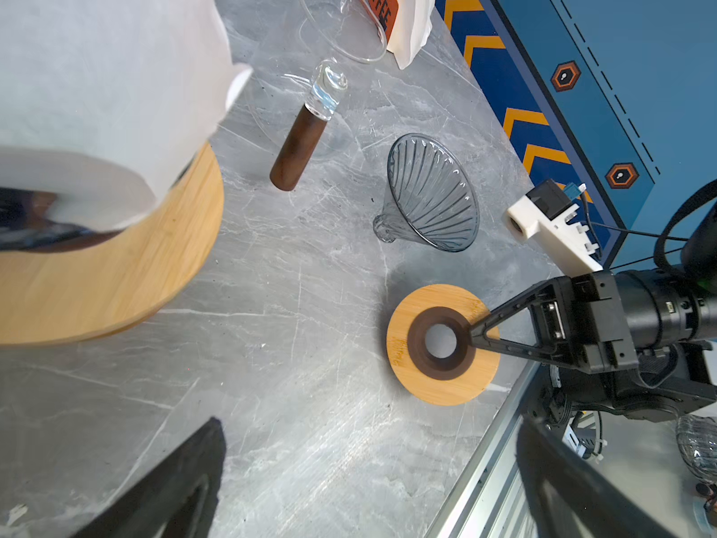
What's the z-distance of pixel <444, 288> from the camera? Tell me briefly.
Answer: Pixel <444, 288> has a depth from the camera of 11.1 inches.
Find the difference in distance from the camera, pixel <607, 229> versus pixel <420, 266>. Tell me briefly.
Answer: From the viewpoint, pixel <607, 229> is farther than pixel <420, 266> by approximately 8.5 inches.
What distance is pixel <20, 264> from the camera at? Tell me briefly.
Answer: The distance between the lens and pixel <20, 264> is 4.3 inches.
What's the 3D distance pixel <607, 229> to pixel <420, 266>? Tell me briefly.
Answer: A straight line from pixel <607, 229> to pixel <420, 266> would be 18.6 inches long.
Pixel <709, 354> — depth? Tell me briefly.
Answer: Pixel <709, 354> has a depth from the camera of 11.2 inches.
